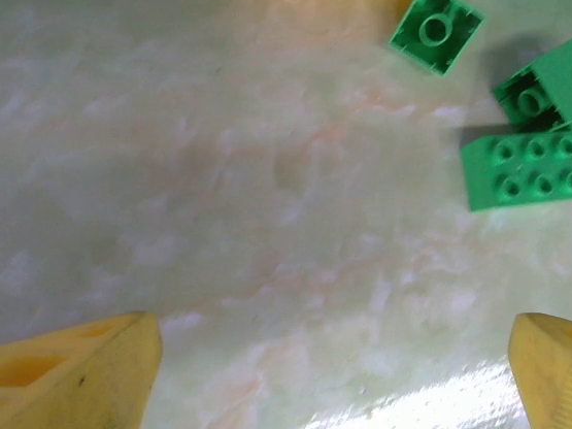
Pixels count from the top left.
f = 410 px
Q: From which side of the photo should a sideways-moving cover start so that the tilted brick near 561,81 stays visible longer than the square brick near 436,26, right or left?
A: Left.
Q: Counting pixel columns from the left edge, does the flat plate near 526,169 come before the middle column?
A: No.
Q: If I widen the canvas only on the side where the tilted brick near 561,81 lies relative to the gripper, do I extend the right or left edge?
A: Right.
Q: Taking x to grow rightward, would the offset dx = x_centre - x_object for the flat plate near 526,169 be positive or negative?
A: Negative.
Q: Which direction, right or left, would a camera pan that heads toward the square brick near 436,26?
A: Right.
